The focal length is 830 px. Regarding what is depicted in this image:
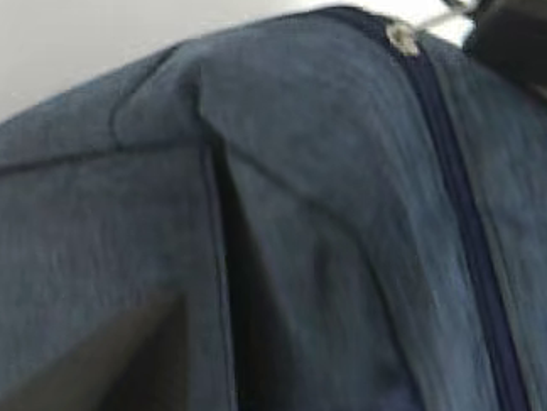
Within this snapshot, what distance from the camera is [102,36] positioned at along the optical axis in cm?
30.8

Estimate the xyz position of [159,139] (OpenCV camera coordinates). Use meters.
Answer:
(-0.024, -0.014, 0.178)

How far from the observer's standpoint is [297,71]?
15.6 centimetres

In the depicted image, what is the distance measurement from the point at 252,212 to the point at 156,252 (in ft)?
0.10

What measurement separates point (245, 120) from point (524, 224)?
56 millimetres

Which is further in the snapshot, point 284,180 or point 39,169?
point 39,169

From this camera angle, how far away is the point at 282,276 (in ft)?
0.51

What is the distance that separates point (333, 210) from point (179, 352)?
0.04m

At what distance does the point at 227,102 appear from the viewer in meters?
0.16

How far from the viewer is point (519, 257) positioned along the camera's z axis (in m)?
0.14

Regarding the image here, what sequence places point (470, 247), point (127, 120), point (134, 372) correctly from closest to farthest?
point (134, 372)
point (470, 247)
point (127, 120)

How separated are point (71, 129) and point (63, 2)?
117 millimetres

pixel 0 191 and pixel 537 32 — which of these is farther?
pixel 0 191

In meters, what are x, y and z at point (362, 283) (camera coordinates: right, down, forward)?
(0.015, 0.013, 0.141)

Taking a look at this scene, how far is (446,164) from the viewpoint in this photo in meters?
0.14

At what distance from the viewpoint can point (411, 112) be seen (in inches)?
5.77

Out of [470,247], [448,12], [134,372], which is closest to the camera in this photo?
[134,372]

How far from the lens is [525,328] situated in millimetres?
142

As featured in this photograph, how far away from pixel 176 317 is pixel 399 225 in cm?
4.4

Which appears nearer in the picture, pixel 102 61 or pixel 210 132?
pixel 210 132

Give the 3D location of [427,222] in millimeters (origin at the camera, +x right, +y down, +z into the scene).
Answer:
(26, 3, 140)

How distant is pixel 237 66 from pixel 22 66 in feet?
0.50

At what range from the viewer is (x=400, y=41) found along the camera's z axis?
15.6cm
